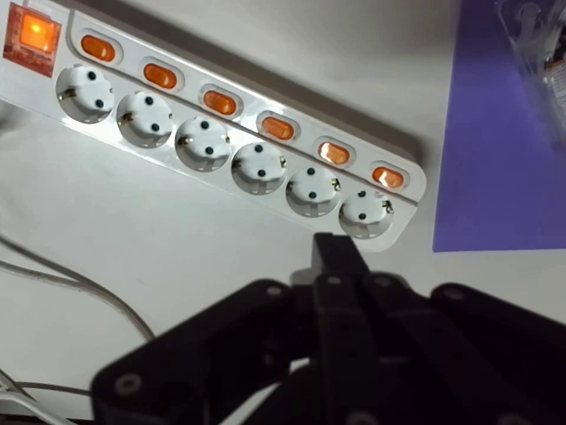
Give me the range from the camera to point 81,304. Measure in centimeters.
40.3 centimeters
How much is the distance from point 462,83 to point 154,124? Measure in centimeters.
22.1 centimeters
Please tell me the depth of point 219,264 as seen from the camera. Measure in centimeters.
38.3 centimeters
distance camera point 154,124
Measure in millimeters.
307 millimeters
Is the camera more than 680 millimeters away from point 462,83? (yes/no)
no
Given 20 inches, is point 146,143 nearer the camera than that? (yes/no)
yes
